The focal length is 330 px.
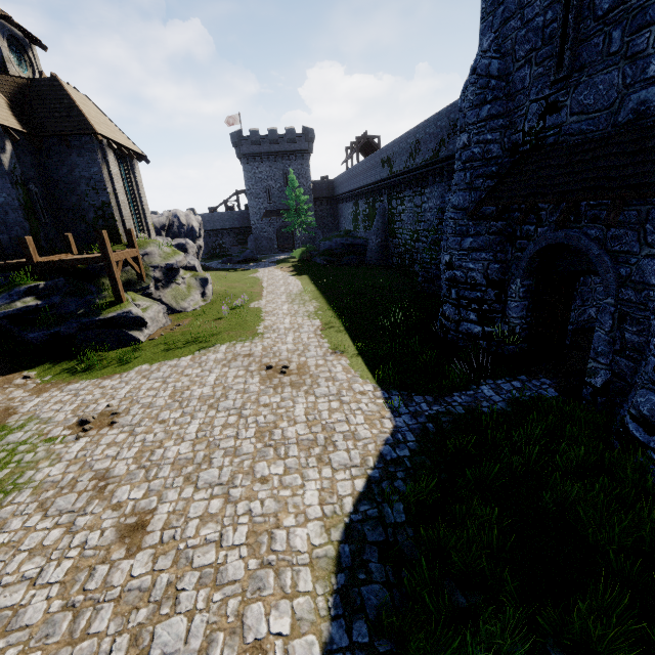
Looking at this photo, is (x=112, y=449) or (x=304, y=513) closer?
(x=304, y=513)

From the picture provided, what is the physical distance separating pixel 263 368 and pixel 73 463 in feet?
18.3

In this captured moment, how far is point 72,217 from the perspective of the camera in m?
18.6

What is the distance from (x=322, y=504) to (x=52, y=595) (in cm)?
421

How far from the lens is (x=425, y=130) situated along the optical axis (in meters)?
20.8

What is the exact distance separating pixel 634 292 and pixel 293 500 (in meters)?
8.55

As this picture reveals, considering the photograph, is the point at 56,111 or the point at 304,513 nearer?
the point at 304,513

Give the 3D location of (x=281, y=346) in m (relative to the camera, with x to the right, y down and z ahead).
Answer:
(-1.85, 0.77, 13.31)

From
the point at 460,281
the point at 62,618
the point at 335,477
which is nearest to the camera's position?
the point at 62,618

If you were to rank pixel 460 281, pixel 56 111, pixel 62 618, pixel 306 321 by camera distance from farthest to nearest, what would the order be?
pixel 56 111 > pixel 306 321 > pixel 460 281 > pixel 62 618

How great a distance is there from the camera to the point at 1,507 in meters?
6.49

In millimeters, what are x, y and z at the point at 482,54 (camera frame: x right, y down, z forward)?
(5101, -8972, 10773)

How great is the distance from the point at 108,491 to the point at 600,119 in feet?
44.1

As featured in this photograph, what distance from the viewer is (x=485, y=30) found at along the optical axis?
1077cm

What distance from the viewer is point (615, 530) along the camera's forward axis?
5156 mm

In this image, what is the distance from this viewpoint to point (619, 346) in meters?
7.75

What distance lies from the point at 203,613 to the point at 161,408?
613 centimetres

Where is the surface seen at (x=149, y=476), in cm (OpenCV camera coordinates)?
(-377, 316, 696)

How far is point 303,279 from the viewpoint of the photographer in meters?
27.6

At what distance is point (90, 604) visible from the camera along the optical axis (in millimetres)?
4652

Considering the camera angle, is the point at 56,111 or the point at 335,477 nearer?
the point at 335,477

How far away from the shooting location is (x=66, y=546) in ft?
18.2

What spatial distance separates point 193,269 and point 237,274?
404 inches
